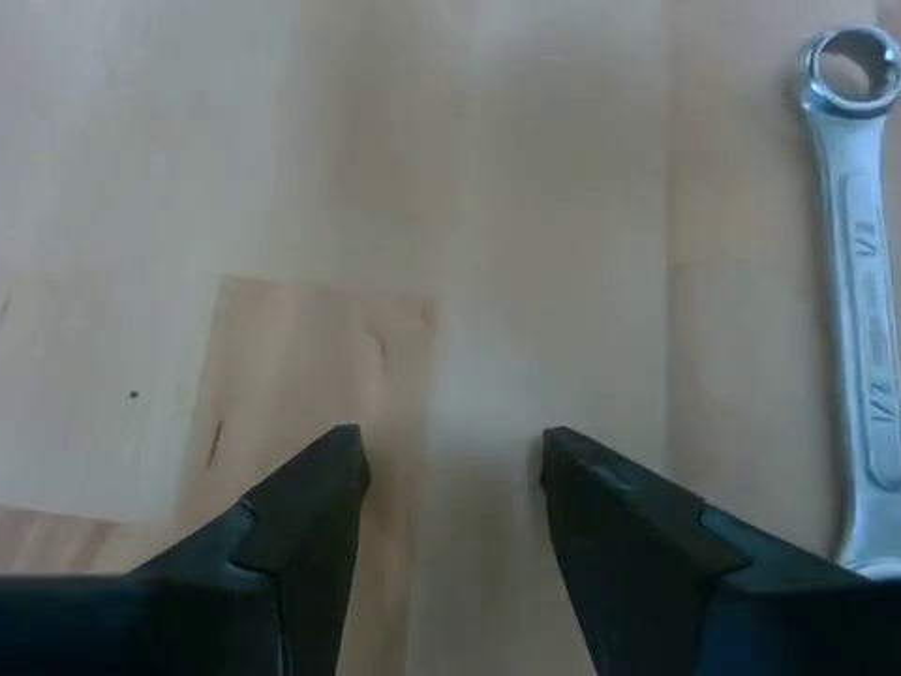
Question: The small silver wrench at pixel column 885, row 551: left or right of the hand?
Answer: right

